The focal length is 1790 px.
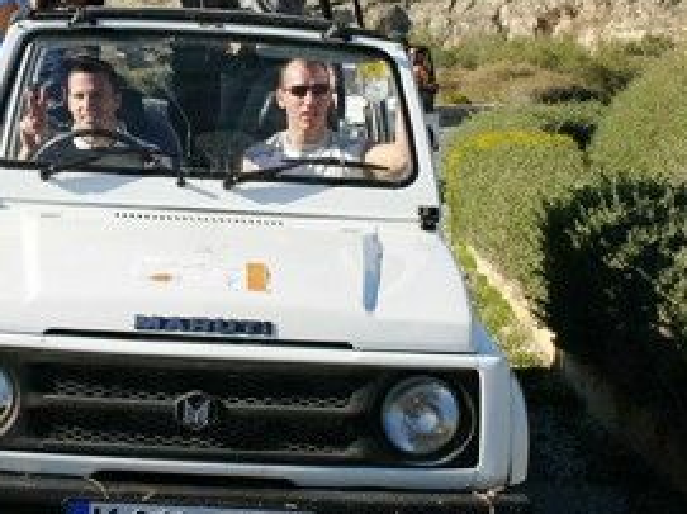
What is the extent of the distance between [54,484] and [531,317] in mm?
5966

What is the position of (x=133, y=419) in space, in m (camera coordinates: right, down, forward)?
(-0.56, 0.43, 4.74)

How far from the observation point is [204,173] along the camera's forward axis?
5.83 m

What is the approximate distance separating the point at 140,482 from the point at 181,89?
72.6 inches

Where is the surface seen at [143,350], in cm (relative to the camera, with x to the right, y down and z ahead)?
(-53, 25, 469)

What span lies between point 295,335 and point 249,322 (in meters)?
0.13

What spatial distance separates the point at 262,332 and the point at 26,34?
6.33 feet

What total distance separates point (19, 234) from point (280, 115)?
122 centimetres

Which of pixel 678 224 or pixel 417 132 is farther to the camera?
pixel 678 224

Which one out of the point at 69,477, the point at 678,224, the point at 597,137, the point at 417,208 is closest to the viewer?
the point at 69,477

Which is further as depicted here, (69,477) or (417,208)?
(417,208)

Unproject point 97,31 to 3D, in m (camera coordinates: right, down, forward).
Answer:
(-0.85, -0.78, 6.15)

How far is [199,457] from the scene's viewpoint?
475 centimetres

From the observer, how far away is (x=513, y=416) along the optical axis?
16.1 feet

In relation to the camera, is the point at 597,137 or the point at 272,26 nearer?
the point at 272,26

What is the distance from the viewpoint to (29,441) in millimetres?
4705

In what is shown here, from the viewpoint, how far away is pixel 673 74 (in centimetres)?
1500

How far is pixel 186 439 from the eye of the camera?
15.6 ft

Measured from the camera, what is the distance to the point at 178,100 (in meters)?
6.15

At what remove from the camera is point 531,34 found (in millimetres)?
51317

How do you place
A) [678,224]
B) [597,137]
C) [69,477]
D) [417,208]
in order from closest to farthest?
[69,477]
[417,208]
[678,224]
[597,137]

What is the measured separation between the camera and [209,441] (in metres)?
4.76

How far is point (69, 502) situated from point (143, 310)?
0.54 meters
